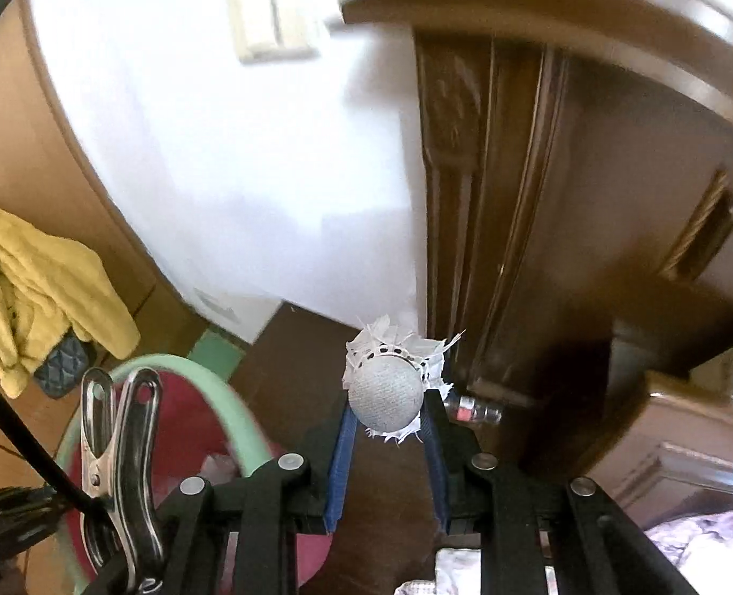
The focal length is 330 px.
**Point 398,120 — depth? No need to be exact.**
0.21 m

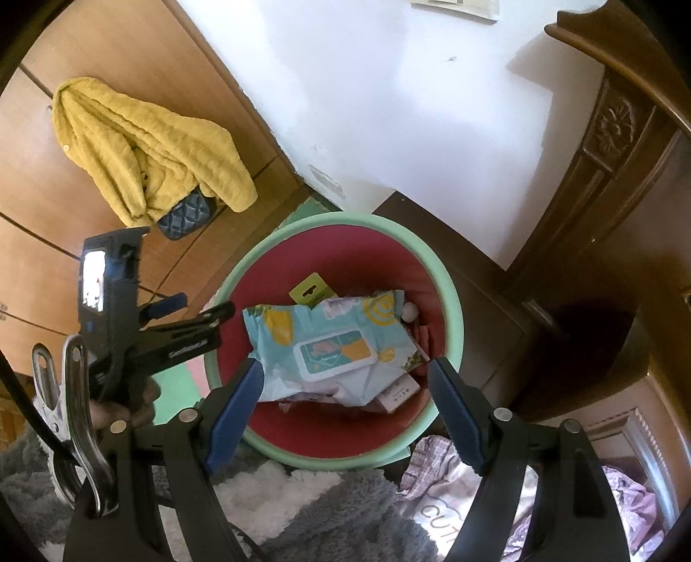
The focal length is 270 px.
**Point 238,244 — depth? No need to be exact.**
1.16 m

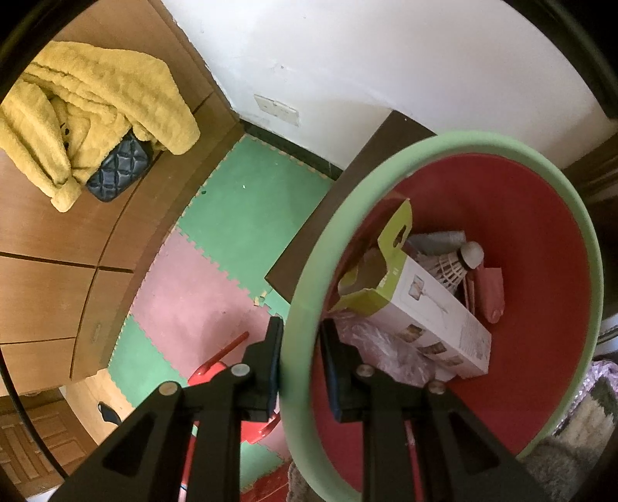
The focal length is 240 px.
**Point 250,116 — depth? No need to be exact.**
0.76 m

